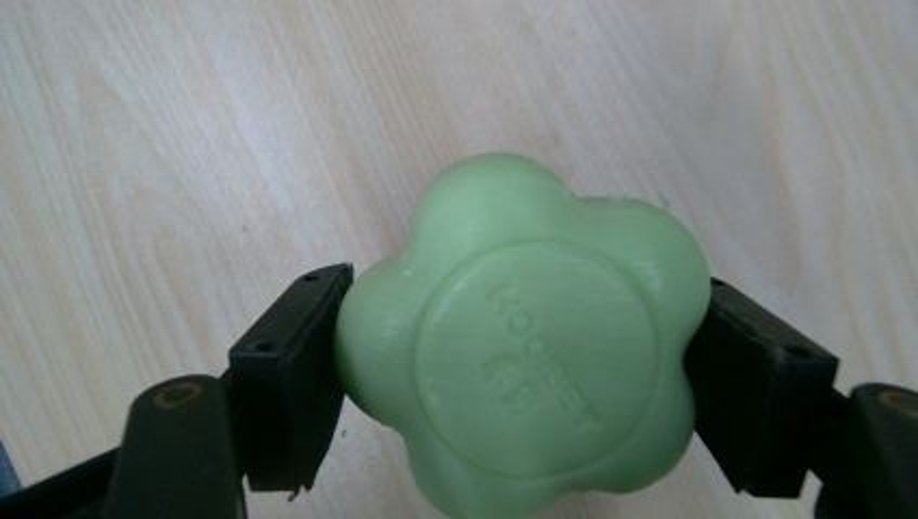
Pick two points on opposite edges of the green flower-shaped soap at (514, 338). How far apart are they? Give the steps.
Physical size ~ 5.5 cm
Edges: (341, 317), (680, 360)
Apparent size = sqrt((680 - 341)**2 + (360 - 317)**2) = 342 px
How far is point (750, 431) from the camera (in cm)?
6.9
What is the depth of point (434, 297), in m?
0.069
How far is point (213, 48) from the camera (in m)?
0.140
